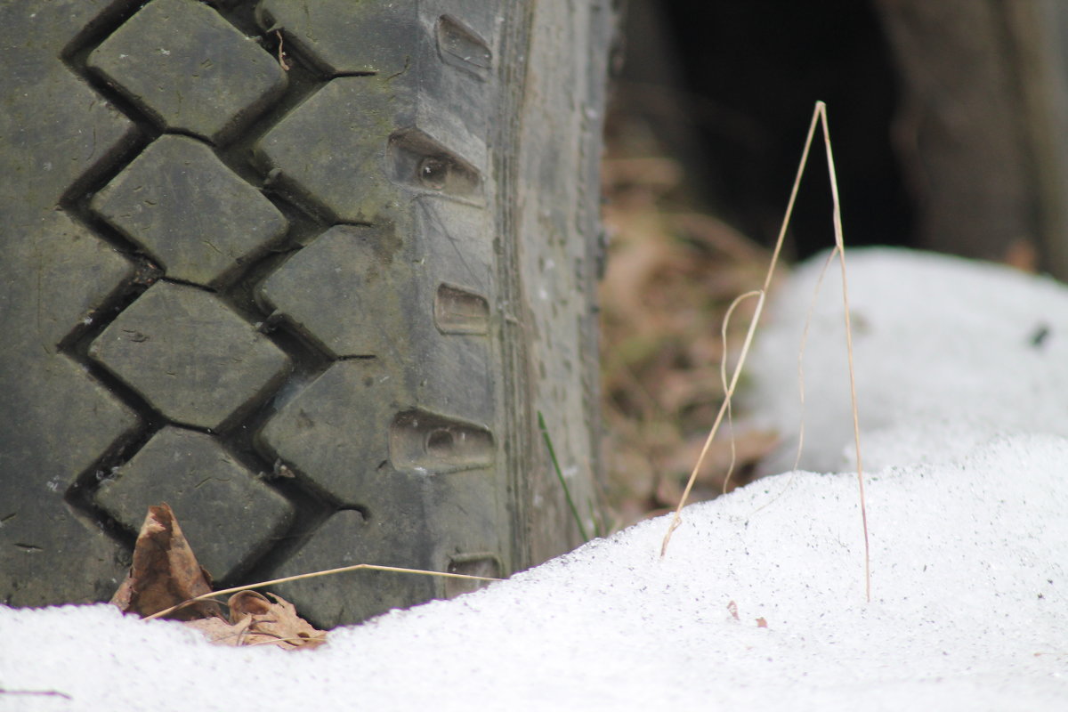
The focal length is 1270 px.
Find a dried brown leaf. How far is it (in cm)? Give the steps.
Position in the image: (165, 571)
Edge pixels: (150, 507), (174, 617)
Span in pixels = sqrt((174 - 150)^2 + (617 - 507)^2) = 113 px
True span ≈ 3.7 cm
Distance = focal length * true span / span in pixels = 1270 * 3.7 / 113 = 41.6 cm
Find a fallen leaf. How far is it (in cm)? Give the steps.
Position in the image: (261, 624)
Edge pixels: (187, 622), (326, 635)
Span in pixels = sqrt((326 - 187)^2 + (635 - 622)^2) = 140 px
True span ≈ 4.5 cm
Distance = focal length * true span / span in pixels = 1270 * 4.5 / 140 = 40.8 cm
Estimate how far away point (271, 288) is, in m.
0.424
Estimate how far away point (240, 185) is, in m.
0.426
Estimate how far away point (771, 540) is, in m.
0.451
